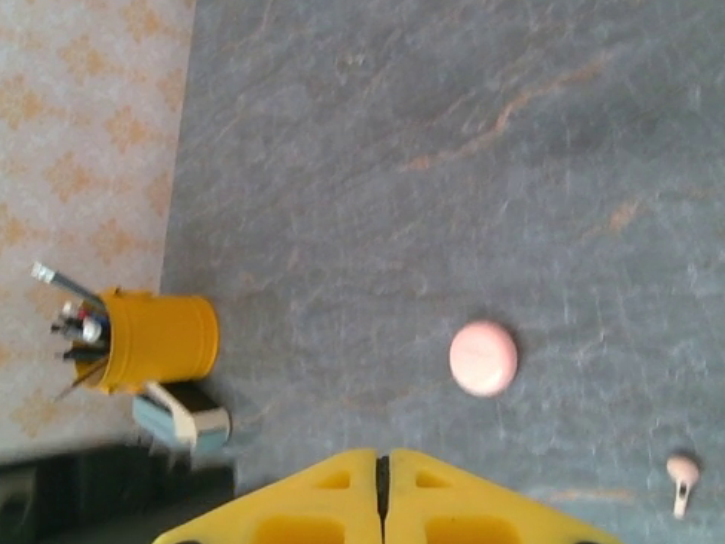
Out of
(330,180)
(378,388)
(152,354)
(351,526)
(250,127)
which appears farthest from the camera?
(250,127)

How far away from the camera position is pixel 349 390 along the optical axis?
19.60 inches

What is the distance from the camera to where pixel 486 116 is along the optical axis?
0.421 meters

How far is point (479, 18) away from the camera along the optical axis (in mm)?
430

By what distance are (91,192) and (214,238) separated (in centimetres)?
19.7

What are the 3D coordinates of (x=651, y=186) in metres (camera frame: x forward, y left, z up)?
(0.340, -0.174, 0.051)

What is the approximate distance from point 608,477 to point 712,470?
5.9 cm

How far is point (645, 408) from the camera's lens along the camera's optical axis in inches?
13.22

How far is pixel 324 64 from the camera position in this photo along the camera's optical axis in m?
0.543

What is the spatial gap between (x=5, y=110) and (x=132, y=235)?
0.662 feet

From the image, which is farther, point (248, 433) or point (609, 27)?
point (248, 433)

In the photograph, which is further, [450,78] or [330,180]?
[330,180]

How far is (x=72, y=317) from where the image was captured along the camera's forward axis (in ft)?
1.849

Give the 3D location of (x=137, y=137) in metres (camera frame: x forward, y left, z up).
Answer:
(0.758, 0.291, 0.174)

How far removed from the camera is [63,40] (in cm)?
67.9

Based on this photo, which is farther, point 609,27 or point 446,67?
point 446,67

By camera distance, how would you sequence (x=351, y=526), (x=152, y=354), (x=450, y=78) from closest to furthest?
(x=351, y=526)
(x=450, y=78)
(x=152, y=354)

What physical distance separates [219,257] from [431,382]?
1.001 feet

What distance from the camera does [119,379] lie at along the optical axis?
56.2cm

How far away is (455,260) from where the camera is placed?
1.419 feet

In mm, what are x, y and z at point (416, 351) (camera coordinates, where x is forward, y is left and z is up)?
(452, -42, -62)

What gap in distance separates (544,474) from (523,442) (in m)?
0.024

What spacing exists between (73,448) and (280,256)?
424 mm
